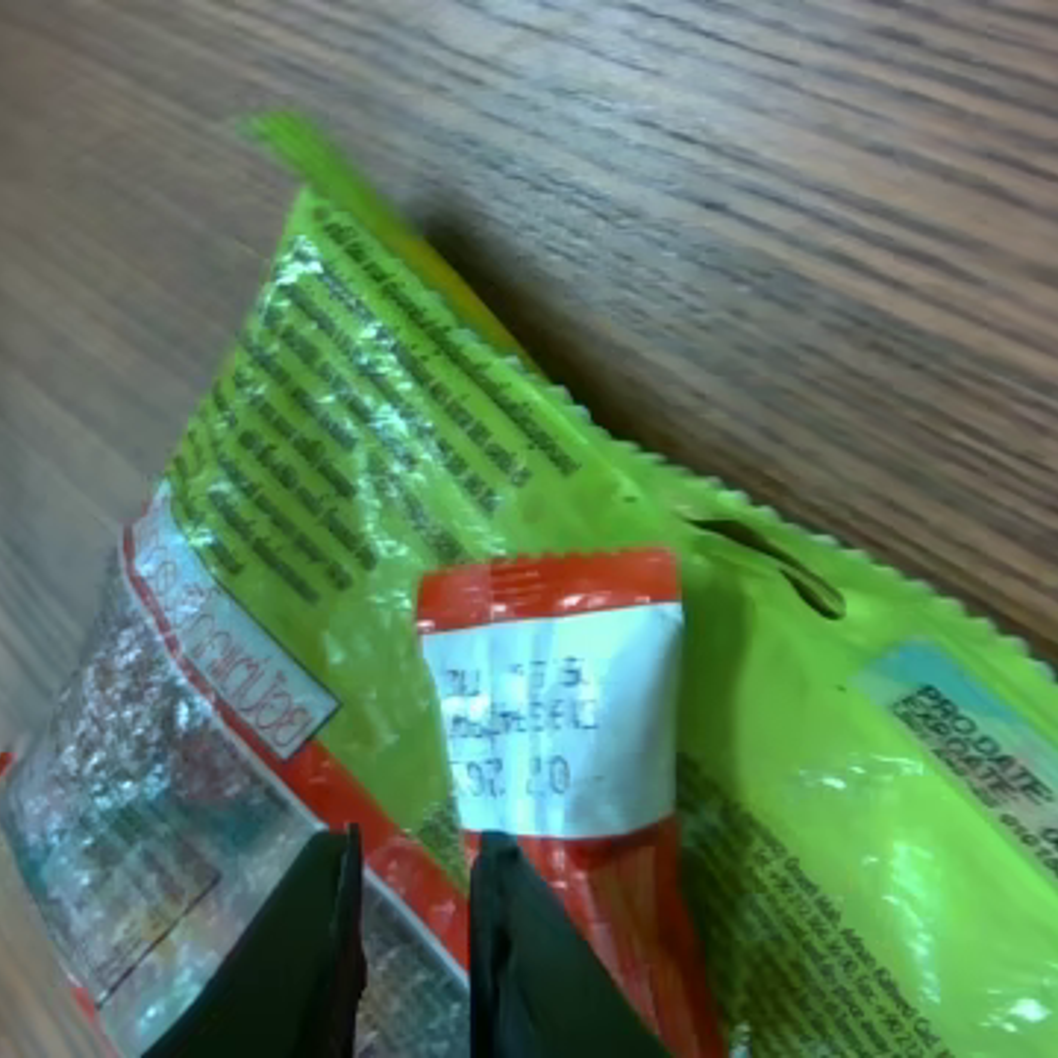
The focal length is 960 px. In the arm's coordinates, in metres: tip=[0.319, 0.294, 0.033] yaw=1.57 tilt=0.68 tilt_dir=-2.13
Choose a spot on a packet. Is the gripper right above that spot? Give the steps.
Packet: at (551, 630)
Where the gripper would land: (523, 804)
Gap right in the image ≈ 0.003 m
Gap up in the image ≈ 0.022 m
Image right, in the arm's axes = (cos(yaw), sin(yaw)) = (cos(1.57), sin(1.57)) = (0.001, 1.000)
Image up, in the arm's axes = (-sin(yaw), cos(yaw)) = (-1.000, 0.001)
Move = gap right × image right + gap up × image up = 0.003 × (0.001, 1.000) + 0.022 × (-1.000, 0.001) = (-0.022, 0.003) m
New position = tip + move = (0.319, 0.294) + (-0.022, 0.003) = (0.297, 0.297) m
Distance to move = √((-0.022)² + 0.003²) = 0.022 m
Lined up (within 0.02 m)? 0.022 ≥ 0.02, so no
